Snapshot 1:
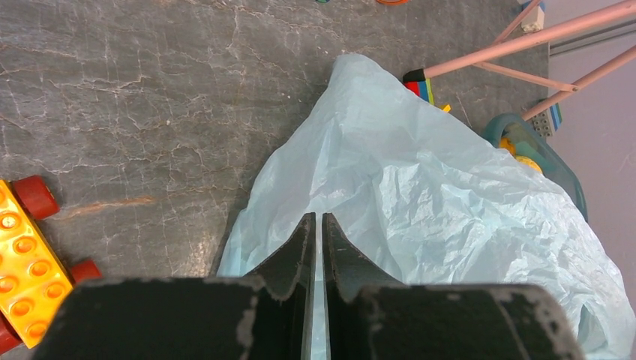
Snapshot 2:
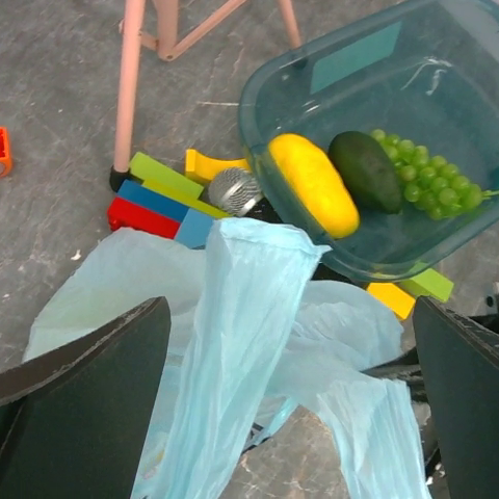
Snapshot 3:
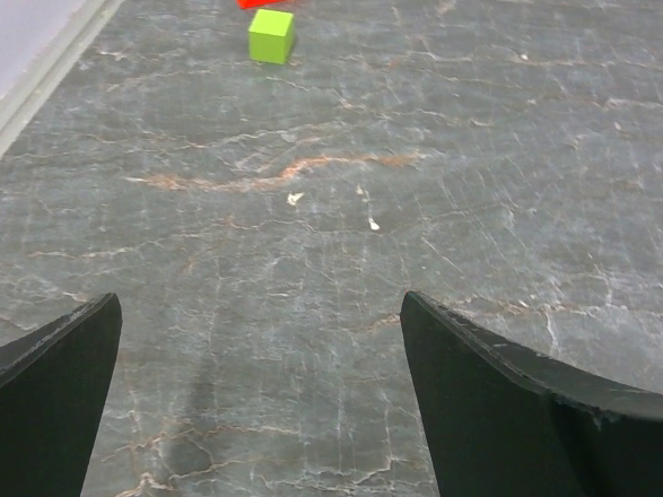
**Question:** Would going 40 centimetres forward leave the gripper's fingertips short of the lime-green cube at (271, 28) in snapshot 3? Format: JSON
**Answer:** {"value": false}

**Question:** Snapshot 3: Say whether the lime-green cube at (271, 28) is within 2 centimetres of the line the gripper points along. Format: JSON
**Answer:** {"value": false}

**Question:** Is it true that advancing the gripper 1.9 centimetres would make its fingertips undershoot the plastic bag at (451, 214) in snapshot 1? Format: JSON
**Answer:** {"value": true}

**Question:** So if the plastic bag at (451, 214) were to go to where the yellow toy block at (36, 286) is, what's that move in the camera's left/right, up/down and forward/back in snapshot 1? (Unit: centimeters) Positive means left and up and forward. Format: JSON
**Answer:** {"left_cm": 26.0, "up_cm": -3.9, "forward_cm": -4.1}

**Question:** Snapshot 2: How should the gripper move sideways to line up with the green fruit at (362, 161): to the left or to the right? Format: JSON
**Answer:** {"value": "right"}

